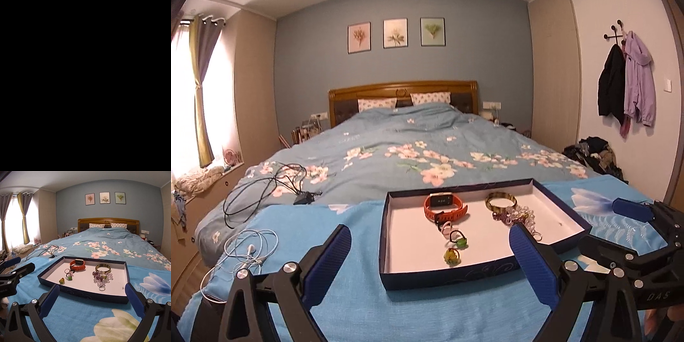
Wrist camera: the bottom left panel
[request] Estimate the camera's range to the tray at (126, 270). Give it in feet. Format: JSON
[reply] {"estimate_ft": 0.8}
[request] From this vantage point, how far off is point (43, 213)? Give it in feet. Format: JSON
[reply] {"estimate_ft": 6.8}
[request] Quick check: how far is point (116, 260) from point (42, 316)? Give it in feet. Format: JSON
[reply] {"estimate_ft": 1.0}
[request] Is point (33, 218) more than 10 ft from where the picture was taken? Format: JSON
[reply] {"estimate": false}
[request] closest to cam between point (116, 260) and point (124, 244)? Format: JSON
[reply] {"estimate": "point (116, 260)"}
